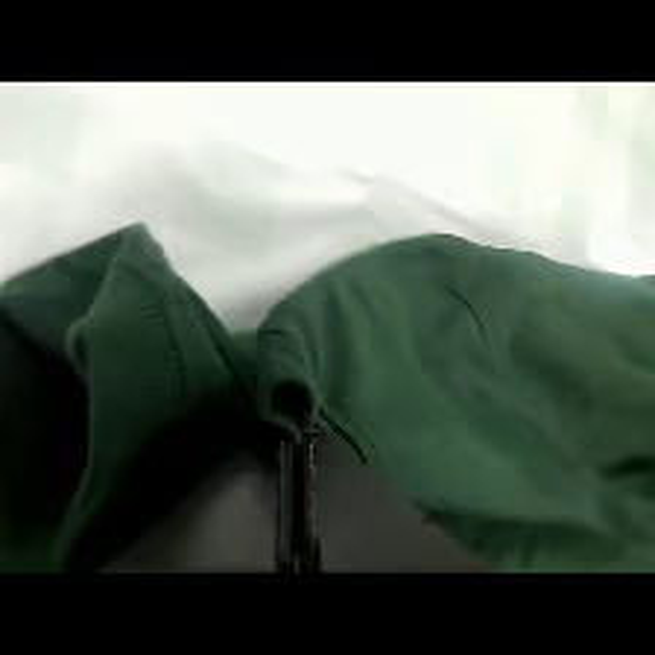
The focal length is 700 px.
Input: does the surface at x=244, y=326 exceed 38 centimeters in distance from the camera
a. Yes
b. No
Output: b
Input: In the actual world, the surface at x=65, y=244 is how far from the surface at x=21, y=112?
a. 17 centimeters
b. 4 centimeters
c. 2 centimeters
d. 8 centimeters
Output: b
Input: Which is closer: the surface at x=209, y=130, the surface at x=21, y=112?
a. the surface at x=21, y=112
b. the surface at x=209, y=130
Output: a
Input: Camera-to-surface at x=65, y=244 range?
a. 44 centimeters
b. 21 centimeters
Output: b
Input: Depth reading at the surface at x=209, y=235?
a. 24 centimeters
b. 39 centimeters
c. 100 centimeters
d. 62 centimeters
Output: a
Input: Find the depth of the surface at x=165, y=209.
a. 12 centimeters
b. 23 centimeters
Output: b
